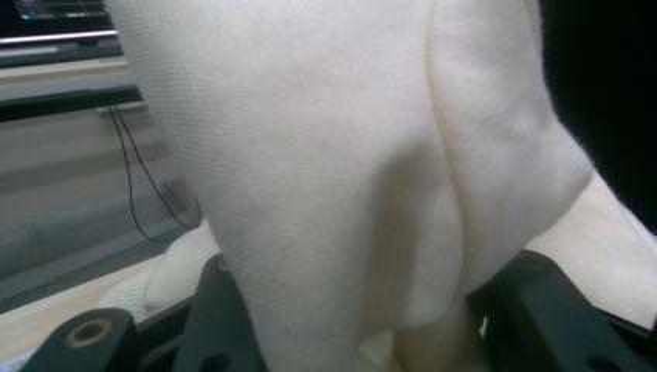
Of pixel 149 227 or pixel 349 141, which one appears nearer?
pixel 349 141

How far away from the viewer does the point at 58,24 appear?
1.171 m

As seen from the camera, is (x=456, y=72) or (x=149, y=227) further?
(x=149, y=227)

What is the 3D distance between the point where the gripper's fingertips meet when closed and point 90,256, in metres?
1.526

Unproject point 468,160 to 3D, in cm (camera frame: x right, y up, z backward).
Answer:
(2.3, 0.4, -5.5)

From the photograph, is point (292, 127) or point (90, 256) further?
point (90, 256)

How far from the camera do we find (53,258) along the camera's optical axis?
4.209ft

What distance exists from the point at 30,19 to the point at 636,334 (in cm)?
161.1

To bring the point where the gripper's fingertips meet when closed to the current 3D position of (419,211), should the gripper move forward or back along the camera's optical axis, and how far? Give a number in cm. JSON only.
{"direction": "back", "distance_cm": 5.7}

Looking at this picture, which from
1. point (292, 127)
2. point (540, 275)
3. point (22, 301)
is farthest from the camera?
point (22, 301)

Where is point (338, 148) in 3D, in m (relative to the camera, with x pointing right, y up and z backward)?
(0.001, 0.006, -0.050)

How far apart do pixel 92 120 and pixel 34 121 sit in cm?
15.0

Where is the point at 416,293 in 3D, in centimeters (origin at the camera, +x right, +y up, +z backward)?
(1.6, -1.9, -6.0)

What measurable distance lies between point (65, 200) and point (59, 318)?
3.329 ft

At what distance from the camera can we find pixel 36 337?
1.169ft

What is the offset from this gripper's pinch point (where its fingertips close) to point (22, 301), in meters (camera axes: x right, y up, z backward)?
(-1.031, -0.377, -1.000)

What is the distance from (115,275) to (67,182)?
962 millimetres

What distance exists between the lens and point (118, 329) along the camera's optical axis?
62 millimetres

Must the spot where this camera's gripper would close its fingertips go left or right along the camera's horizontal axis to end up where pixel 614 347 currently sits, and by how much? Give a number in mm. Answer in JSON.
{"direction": "right", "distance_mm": 35}

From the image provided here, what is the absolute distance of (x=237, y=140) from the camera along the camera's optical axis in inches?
1.91

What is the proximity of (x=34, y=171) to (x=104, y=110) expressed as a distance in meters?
0.290

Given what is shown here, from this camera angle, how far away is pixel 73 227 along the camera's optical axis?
1434mm

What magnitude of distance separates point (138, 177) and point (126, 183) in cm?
4.8

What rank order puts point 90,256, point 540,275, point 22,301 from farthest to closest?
point 90,256
point 22,301
point 540,275

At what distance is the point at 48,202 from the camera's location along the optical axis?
114.5 centimetres

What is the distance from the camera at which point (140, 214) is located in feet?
4.732

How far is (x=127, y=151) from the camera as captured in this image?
4.077ft
